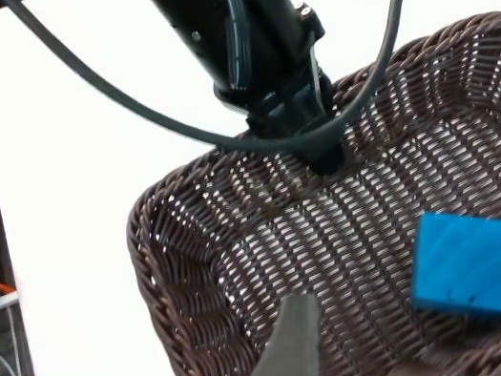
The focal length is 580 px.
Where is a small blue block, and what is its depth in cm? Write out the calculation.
Location: (464, 254)
Edge pixels: (460, 312), (467, 216)
Apparent size = sqrt((467 - 460)^2 + (312 - 216)^2) = 96 px
True size ≈ 6.5 cm
Depth = focal length * true size / apparent size = 580 * 6.5 / 96 = 39.3 cm
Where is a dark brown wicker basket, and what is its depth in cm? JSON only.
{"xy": [469, 131], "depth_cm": 49.1}
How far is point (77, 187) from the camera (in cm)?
57.4
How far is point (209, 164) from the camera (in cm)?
42.7
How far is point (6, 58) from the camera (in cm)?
66.0
